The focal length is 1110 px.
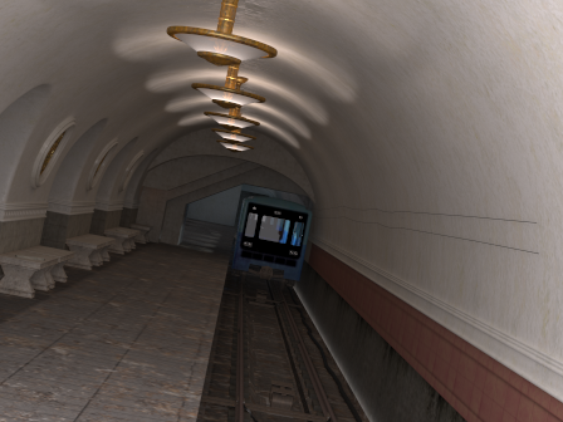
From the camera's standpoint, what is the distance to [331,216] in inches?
1127

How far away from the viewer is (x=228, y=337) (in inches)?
929

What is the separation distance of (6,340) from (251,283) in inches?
1187

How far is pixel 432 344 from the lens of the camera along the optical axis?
12.5 metres

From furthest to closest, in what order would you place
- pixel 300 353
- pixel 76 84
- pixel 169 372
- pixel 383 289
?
1. pixel 300 353
2. pixel 383 289
3. pixel 76 84
4. pixel 169 372

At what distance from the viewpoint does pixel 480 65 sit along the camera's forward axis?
27.1 feet

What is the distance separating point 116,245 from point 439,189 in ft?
53.6

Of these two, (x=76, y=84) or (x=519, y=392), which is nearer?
(x=519, y=392)

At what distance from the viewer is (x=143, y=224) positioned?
117ft

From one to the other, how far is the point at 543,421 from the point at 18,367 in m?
4.95

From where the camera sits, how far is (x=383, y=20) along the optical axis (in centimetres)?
977

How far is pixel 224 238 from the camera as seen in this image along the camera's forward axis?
5014 cm

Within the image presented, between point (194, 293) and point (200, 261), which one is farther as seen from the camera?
point (200, 261)

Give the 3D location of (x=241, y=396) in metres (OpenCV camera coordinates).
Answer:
(-0.55, 2.59, 15.60)

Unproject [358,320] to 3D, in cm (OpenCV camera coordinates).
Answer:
(142, 202, 2043)

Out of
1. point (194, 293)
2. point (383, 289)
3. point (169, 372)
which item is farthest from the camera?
point (194, 293)

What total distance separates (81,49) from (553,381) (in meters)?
7.78

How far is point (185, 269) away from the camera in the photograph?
26555 mm

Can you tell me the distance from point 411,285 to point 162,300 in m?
5.43

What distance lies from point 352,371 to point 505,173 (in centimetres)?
1131

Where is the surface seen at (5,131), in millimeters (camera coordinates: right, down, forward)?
(-3725, -1079, 15282)

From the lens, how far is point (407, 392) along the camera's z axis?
14.1 meters

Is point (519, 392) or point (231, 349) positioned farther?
point (231, 349)
